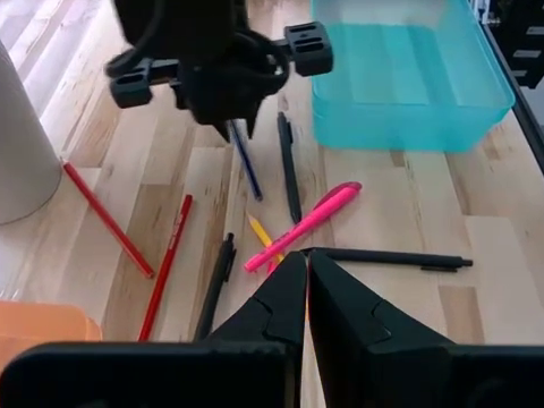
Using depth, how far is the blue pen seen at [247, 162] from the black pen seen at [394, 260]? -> Roughly 169mm in a straight line.
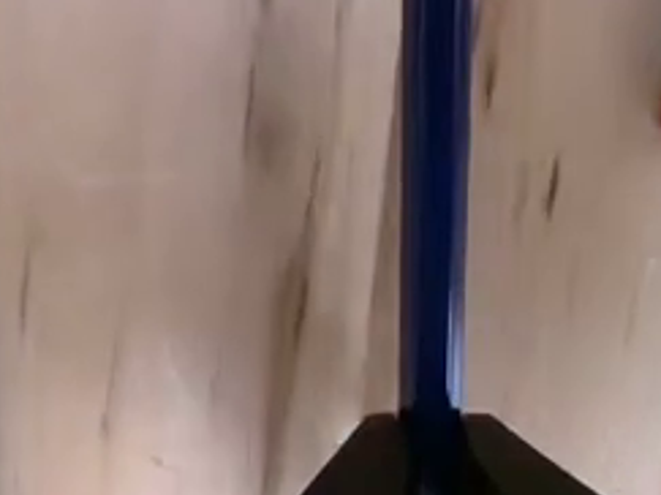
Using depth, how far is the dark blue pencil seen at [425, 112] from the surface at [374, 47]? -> Roughly 24mm in a straight line.
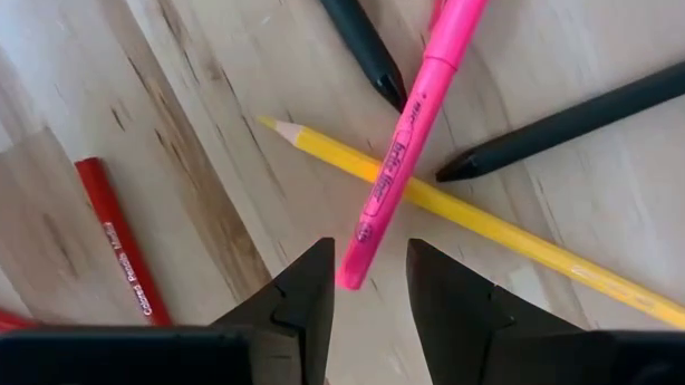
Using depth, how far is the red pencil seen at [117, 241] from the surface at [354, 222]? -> Roughly 83mm in a straight line.
